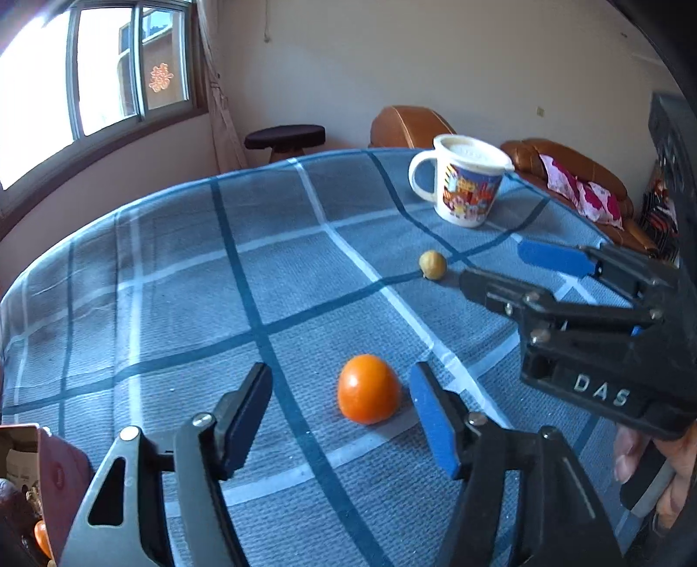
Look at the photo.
**Does a 70 millimetres opening suffice to grasp the orange fruit at <368, 388> across its width?**
Yes.

**Could you figure out which of the orange fruit at <368, 388> and the small fruit at <433, 265> is farther away? Tell me briefly.**
the small fruit

